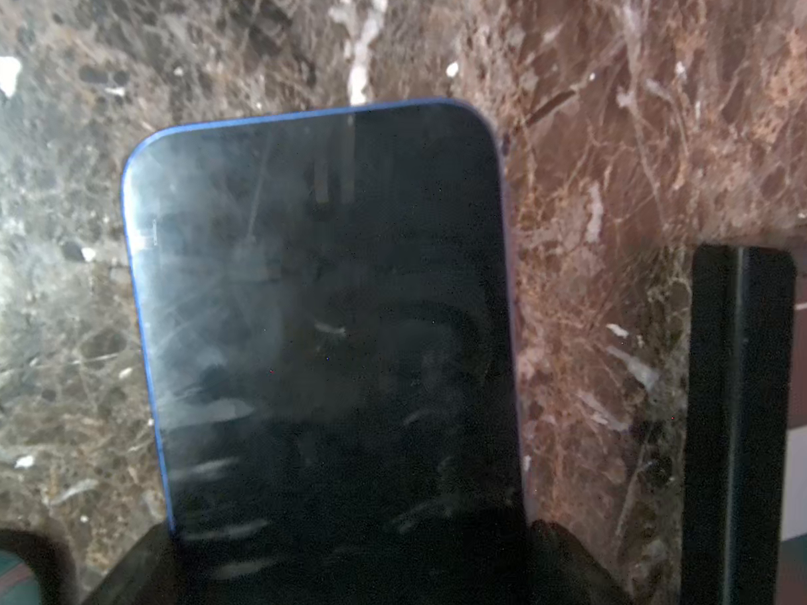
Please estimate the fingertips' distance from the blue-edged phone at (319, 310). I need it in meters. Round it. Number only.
0.05
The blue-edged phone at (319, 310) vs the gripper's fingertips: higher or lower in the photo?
higher
